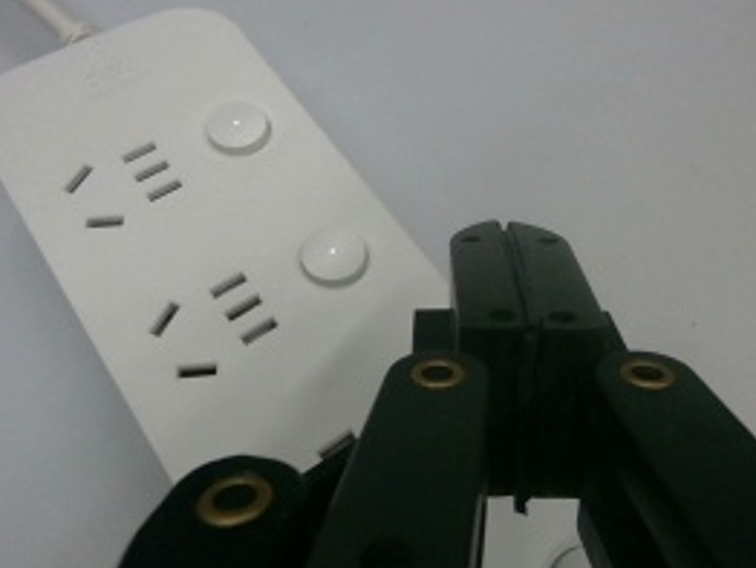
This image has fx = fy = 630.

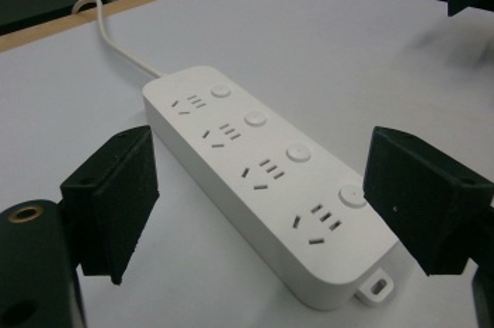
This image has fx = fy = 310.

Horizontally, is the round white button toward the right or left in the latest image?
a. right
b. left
a
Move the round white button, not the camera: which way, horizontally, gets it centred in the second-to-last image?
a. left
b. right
b
